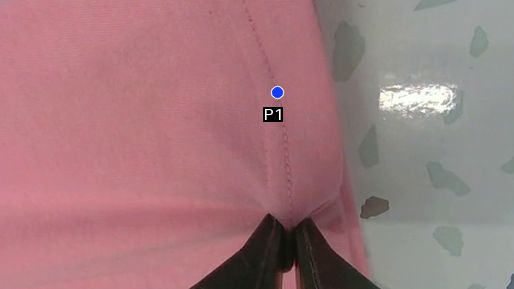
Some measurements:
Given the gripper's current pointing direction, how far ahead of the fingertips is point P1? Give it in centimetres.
1.9 centimetres
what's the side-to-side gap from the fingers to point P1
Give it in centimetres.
0.3 centimetres left
